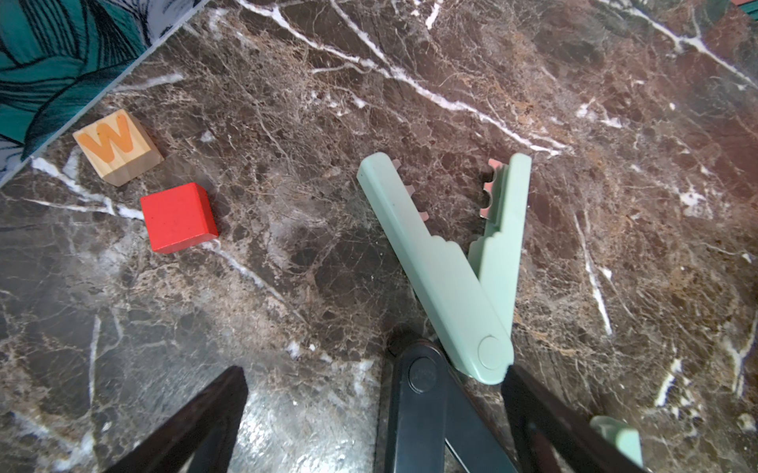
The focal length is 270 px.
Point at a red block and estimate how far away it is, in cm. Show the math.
Location: (180, 224)
Edge pixels: (170, 189), (187, 247)
Apparent size = sqrt((187 - 170)^2 + (247 - 189)^2) = 60 px
Actual size ≈ 3.2 cm
Distance from the camera = focal length * actual size / apparent size = 270 * 3.2 / 60 = 14.4 cm
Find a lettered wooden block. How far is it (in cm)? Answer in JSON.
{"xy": [117, 145], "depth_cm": 15.1}
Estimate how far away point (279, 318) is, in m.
0.160
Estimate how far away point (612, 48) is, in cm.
24.5
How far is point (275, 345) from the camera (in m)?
0.157
